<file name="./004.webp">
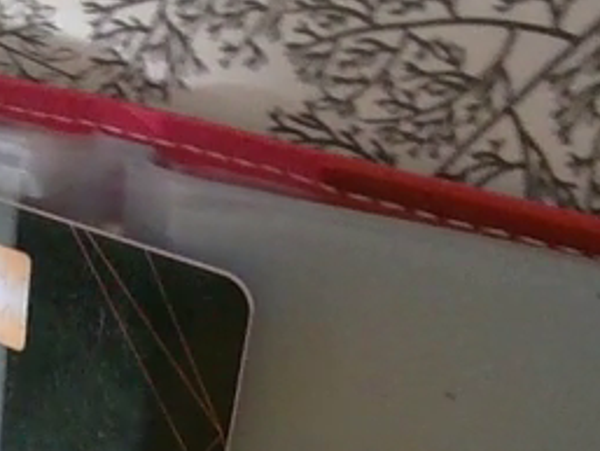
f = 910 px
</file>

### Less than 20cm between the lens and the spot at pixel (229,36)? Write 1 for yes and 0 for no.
1

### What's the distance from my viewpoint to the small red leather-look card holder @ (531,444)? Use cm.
8.7cm.

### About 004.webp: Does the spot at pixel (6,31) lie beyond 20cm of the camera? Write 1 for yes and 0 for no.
0

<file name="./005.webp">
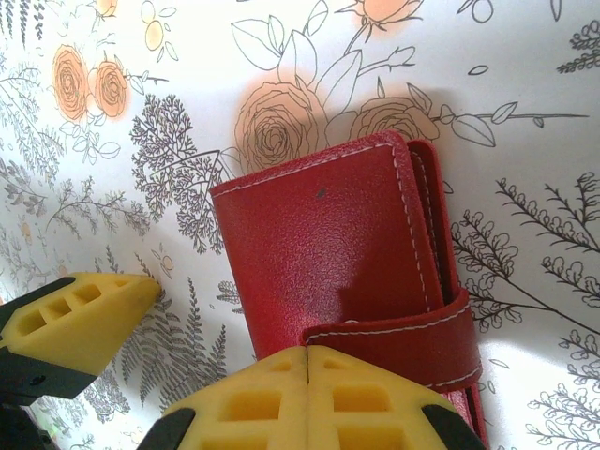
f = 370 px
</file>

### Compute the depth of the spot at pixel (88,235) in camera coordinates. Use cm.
22.2cm.

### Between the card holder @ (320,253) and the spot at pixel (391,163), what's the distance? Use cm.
3.1cm.

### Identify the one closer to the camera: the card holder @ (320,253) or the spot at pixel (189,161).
The card holder @ (320,253).

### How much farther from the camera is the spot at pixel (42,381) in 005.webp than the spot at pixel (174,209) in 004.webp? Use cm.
6.6cm.

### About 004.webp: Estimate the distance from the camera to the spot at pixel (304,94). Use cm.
8.9cm.

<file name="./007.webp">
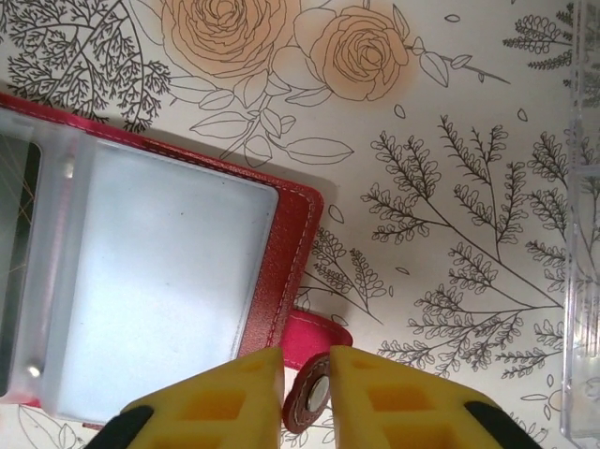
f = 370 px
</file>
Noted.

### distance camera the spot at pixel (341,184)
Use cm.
11.6cm.

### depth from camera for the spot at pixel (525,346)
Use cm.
12.6cm.

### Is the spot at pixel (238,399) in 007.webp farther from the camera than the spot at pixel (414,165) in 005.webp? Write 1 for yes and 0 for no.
0

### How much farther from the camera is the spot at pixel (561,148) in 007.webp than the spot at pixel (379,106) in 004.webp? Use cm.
2.6cm.

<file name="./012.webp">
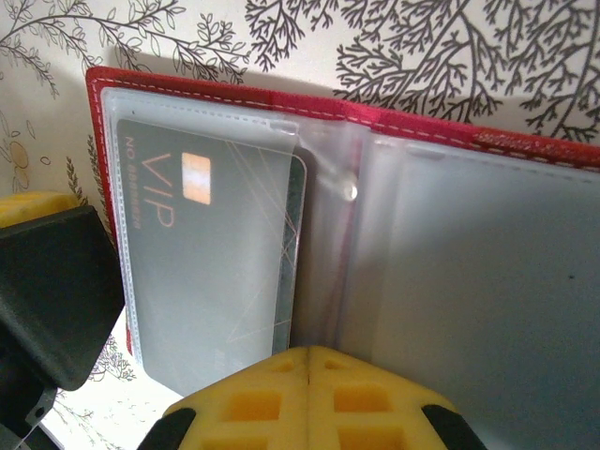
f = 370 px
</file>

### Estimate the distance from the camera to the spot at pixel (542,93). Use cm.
5.7cm.

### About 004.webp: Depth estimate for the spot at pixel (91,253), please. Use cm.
9.3cm.

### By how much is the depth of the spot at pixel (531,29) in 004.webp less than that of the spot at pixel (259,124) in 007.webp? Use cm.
3.1cm.

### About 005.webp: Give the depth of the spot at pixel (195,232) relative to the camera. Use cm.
16.3cm.

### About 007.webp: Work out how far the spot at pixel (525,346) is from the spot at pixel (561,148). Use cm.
6.8cm.

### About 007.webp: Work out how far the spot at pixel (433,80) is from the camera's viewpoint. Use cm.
10.9cm.

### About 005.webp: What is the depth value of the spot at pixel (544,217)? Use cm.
8.8cm.

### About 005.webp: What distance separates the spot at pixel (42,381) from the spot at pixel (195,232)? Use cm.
9.3cm.

